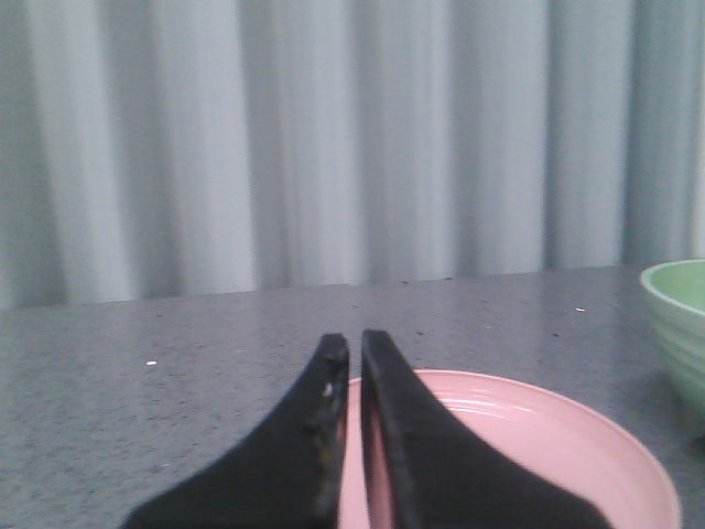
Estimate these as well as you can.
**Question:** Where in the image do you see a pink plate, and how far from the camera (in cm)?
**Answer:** (551, 440), 32.6 cm

